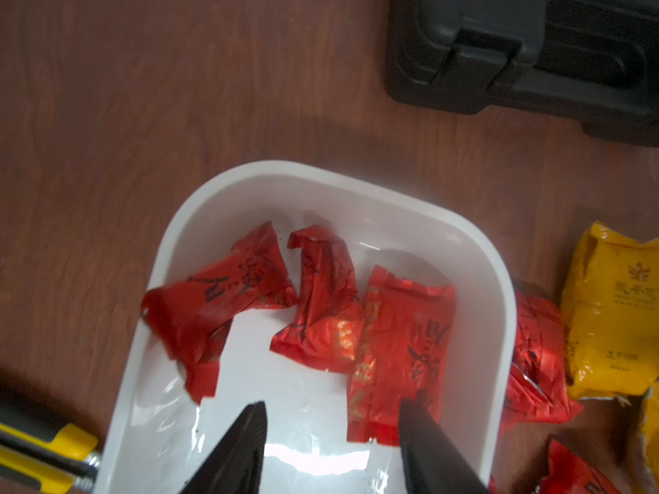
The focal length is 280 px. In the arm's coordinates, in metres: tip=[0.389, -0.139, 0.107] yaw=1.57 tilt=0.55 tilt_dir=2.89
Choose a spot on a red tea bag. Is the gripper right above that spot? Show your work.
Red tea bag: pixel (317, 340)
Where the gripper would land: (319, 353)
Gap right in the picture ≈ -0.001 m
Gap up in the picture ≈ 0.008 m
Picture right, in the arm's axes = (cos(yaw), sin(yaw)) = (cos(1.57), sin(1.57)) = (0.001, 1.000)
Picture up, in the arm's axes = (-sin(yaw), cos(yaw)) = (-1.000, 0.001)
Move = gap right × picture right + gap up × picture up = -0.001 × (0.001, 1.000) + 0.008 × (-1.000, 0.001) = (-0.008, -0.001) m
Target = tip + move = (0.389, -0.139) + (-0.008, -0.001) = (0.381, -0.140) m
Distance to move = √((-0.008)² + (-0.001)²) = 0.008 m
Lined up (within 0.02 m)? 0.008 < 0.02, so yes
